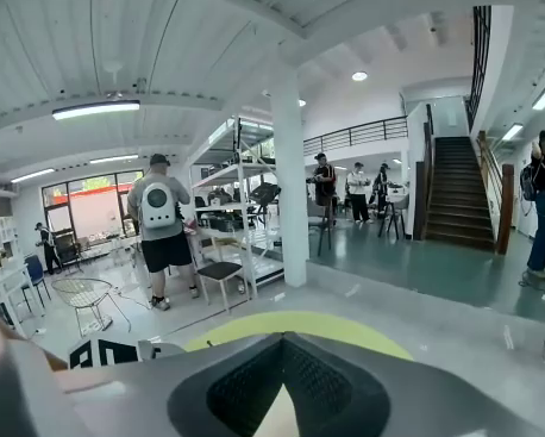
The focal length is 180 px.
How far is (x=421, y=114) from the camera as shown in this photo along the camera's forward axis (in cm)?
338.7

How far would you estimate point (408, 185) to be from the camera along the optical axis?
2798mm

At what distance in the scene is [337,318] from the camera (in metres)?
0.48

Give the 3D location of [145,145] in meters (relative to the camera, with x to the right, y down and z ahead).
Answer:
(-2.957, -1.768, 3.713)

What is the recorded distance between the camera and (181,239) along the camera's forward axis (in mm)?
1856

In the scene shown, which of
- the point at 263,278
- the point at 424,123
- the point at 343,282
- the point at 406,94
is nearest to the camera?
the point at 343,282

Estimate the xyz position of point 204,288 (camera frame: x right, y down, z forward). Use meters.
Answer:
(-0.795, 0.785, 1.893)

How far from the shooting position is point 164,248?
5.674 feet

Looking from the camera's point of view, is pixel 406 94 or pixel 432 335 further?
pixel 406 94

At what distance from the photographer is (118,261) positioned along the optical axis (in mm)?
3605

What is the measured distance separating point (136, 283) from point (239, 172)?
2.42m

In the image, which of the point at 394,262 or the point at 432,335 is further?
the point at 394,262

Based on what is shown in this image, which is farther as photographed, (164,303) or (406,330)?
(164,303)

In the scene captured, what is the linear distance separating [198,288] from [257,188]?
1.47 m

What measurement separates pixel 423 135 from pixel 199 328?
529.3 cm

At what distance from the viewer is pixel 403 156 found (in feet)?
17.74

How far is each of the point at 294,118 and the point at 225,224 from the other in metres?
1.63

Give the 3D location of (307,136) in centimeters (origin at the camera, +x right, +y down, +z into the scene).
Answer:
(161.4, -393.3, 822.0)

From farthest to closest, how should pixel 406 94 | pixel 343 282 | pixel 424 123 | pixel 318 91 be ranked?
pixel 318 91, pixel 406 94, pixel 424 123, pixel 343 282

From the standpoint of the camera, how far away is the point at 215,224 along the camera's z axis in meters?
2.82

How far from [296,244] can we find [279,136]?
122.9cm

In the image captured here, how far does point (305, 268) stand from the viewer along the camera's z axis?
2.09 m

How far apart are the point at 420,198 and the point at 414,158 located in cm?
65.1
